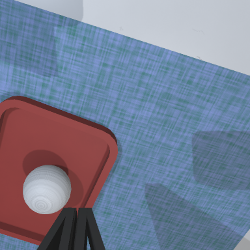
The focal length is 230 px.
**Question:** How far does the TCP still need to travel forward to reach the level of the ball at [47, 189], in mm?
**Answer:** About 78 millimetres along the axis.

**Question:** How far does the TCP still need to travel forward to reach the level of the tray at [33, 148], in mm?
**Answer:** About 117 millimetres along the axis.

**Question:** Determine whether the gripper is lined up with the ball at [47, 189] to a tolerance of 30 millimetres.
**Answer:** No.

